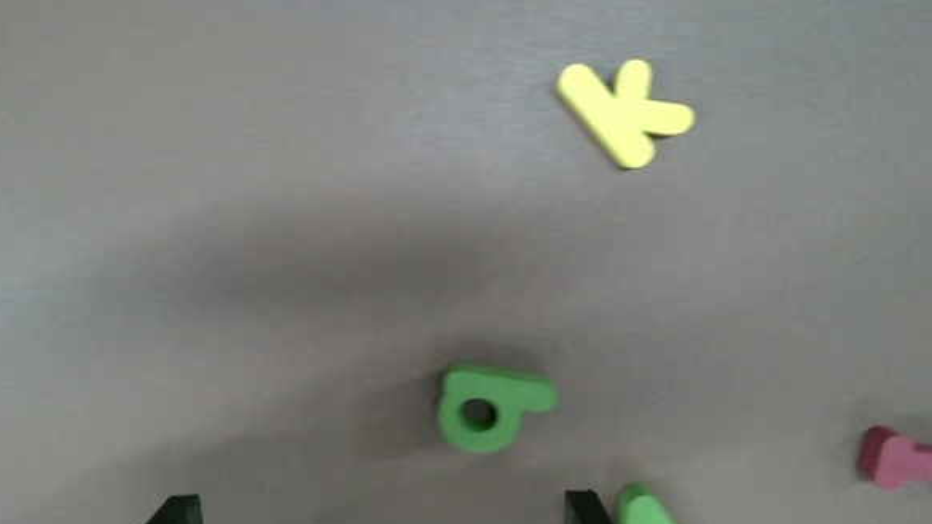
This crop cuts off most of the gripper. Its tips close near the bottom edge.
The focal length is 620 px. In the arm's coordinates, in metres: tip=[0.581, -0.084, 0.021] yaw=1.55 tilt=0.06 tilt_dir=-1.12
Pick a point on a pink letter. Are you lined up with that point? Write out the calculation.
Pink letter: at (896, 456)
Spot straight below the gripper: (393, 461)
Offset right in the image ≈ 0.145 m
Offset up in the image ≈ 0.006 m
Image right, in the arm's axes = (cos(yaw), sin(yaw)) = (cos(1.55), sin(1.55)) = (0.021, 1.000)
Image up, in the arm's axes = (-sin(yaw), cos(yaw)) = (-1.000, 0.021)
Move = offset right × image right + offset up × image up = 0.145 × (0.021, 1.000) + 0.006 × (-1.000, 0.021) = (-0.003, 0.145) m
Goal = tip + move = (0.581, -0.084) + (-0.003, 0.145) = (0.578, 0.061) m
Distance to move = √((-0.003)² + 0.145²) = 0.145 m
Lined up (within 0.02 m)? 0.145 ≥ 0.02, so no
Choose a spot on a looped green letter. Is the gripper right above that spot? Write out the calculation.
Looped green letter: at (489, 408)
Spot straight below the gripper: (393, 461)
Offset right in the image ≈ 0.029 m
Offset up in the image ≈ 0.018 m
Image right, in the arm's axes = (cos(yaw), sin(yaw)) = (cos(1.55), sin(1.55)) = (0.021, 1.000)
Image up, in the arm's axes = (-sin(yaw), cos(yaw)) = (-1.000, 0.021)
Move = offset right × image right + offset up × image up = 0.029 × (0.021, 1.000) + 0.018 × (-1.000, 0.021) = (-0.017, 0.029) m
Goal = tip + move = (0.581, -0.084) + (-0.017, 0.029) = (0.564, -0.055) m
Distance to move = √((-0.017)² + 0.029²) = 0.034 m
Lined up (within 0.02 m)? 0.034 ≥ 0.02, so no
